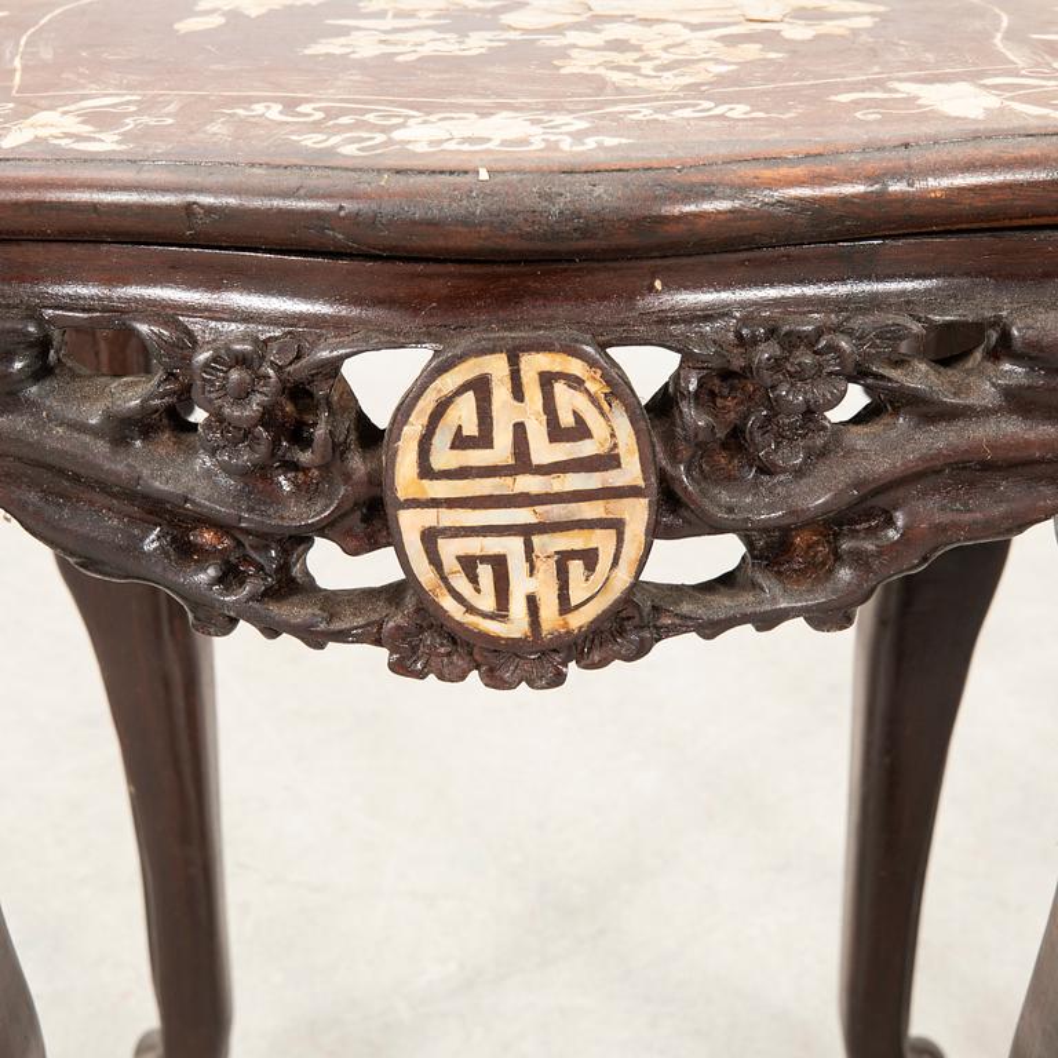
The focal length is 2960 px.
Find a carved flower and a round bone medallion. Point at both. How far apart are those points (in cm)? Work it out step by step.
Carved flower: pixel (803, 369), depth ≈ 71.2 cm
Round bone medallion: pixel (521, 489), depth ≈ 71.7 cm
Difference in the image plane ≈ 7.4 cm
Depth difference = 71.7 − 71.2 = 0.5 cm
Total distance = √(difference in the image plane² + depth difference²) = √(7.4² + 0.5²) = 7.4 cm
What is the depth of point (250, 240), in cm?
69.7
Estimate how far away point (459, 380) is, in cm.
70.4
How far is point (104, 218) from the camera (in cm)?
69.7
